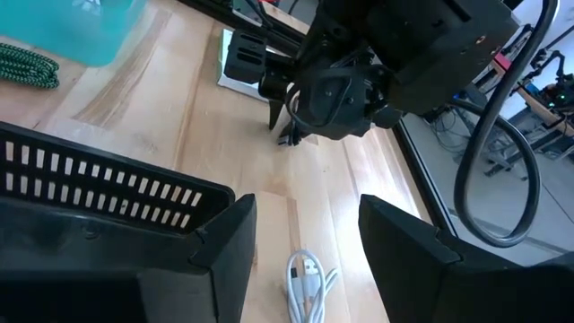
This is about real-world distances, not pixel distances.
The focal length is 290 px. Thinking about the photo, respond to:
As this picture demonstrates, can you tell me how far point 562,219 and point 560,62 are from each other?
1748 mm

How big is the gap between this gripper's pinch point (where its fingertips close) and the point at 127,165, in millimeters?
124

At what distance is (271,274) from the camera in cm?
23.7

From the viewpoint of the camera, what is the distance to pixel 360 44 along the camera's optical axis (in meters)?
0.23

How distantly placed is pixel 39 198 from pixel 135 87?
14.1cm

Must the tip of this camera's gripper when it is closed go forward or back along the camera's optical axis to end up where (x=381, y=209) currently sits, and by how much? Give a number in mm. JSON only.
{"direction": "back", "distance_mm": 18}

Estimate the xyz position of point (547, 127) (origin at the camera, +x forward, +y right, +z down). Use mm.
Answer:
(2634, 2394, -284)

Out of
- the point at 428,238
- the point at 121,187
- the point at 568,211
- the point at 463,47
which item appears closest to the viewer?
the point at 428,238

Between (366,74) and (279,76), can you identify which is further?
(279,76)

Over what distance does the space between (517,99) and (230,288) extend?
3.50 metres

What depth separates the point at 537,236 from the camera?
2.63 m

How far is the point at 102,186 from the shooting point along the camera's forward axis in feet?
0.59

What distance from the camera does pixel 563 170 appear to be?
4.48m

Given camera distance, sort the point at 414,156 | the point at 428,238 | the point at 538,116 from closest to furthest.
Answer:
the point at 428,238 → the point at 414,156 → the point at 538,116

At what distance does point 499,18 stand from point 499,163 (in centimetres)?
369.0

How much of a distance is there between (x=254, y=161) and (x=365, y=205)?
0.707 ft

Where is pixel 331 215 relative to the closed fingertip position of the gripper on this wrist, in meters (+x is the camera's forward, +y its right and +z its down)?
(0.206, 0.039, 0.043)

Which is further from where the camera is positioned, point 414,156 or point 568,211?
point 568,211

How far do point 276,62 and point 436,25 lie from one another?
0.14 meters

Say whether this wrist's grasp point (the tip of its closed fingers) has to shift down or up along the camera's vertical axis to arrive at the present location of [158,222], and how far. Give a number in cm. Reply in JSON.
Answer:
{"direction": "down", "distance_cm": 2.6}

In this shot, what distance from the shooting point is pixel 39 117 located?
0.22 m

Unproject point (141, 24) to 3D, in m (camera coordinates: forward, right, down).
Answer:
(0.347, -0.173, -0.161)

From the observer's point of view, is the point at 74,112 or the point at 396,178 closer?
the point at 74,112

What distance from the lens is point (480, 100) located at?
2.92m

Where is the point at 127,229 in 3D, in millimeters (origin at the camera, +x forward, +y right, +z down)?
(199, -108, 48)

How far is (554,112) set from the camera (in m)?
2.57

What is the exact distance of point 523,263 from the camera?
2.19m
